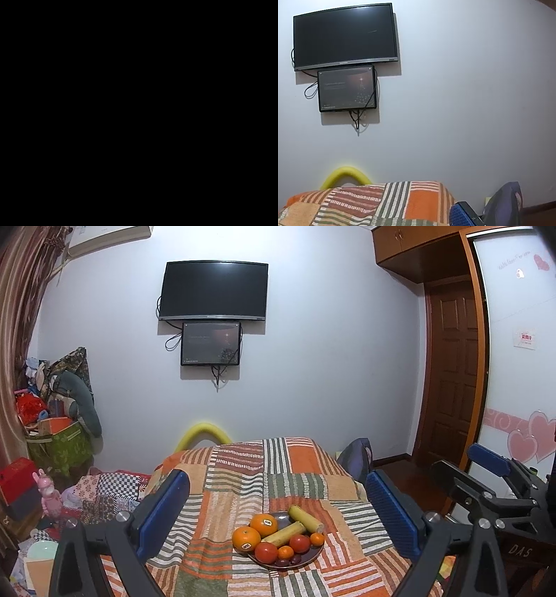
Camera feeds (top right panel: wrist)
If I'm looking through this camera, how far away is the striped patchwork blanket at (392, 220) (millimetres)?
That's 655 millimetres.
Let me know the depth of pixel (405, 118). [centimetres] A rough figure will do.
Approximately 152 centimetres.
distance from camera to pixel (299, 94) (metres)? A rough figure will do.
It's about 1.42 metres away.
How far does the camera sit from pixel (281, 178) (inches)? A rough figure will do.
Looks like 55 inches.
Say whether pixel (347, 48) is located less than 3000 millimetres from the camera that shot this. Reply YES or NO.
YES
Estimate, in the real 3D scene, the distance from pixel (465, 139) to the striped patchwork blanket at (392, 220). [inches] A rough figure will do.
Roughly 41 inches.
